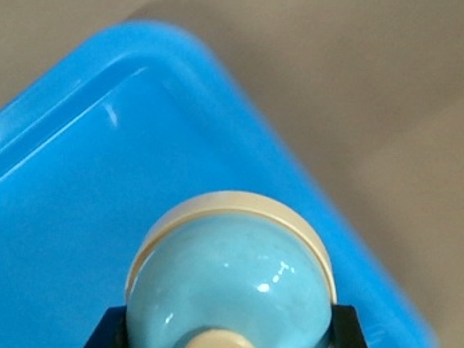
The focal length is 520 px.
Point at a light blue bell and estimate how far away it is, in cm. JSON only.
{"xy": [227, 319], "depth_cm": 12.3}
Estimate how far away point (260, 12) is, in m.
0.249
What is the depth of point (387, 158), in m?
0.283
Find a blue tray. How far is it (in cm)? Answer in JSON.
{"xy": [8, 220], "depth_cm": 25.5}
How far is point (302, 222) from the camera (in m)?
0.151
